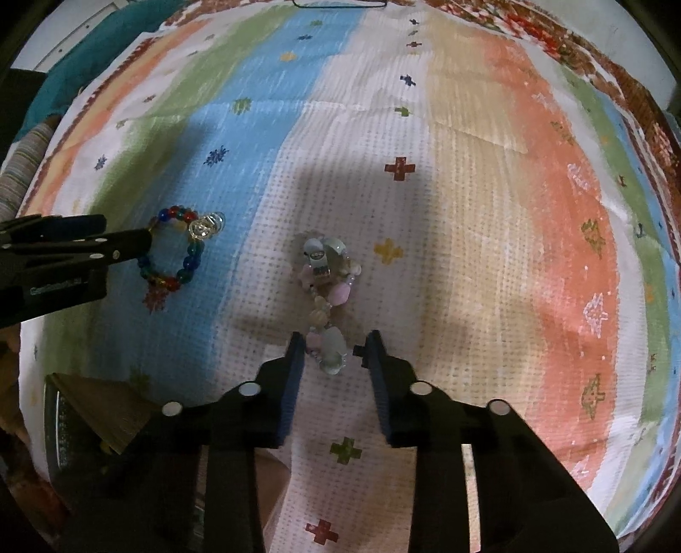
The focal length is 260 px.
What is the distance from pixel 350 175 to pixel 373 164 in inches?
0.70

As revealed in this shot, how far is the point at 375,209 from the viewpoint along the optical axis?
0.151 m

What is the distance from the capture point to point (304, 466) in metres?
0.113

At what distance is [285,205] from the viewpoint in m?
0.155

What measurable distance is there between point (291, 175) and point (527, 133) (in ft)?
0.726

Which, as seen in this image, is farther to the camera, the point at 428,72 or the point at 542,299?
the point at 428,72

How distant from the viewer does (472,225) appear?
14.7 centimetres

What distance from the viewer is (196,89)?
207 mm

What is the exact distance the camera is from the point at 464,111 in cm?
17.7

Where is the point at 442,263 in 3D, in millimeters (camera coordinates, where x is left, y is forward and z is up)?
(-58, 140, 8)

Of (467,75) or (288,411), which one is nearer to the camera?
(288,411)

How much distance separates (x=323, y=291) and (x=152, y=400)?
137 millimetres

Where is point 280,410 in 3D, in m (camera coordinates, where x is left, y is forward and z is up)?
(0.018, 0.070, -0.040)

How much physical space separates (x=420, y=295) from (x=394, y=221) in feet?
0.149

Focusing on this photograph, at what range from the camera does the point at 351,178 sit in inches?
6.23

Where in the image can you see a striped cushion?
(21, 169)

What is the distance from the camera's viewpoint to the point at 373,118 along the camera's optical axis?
17.2 cm

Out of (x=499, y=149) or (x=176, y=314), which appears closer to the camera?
(x=176, y=314)
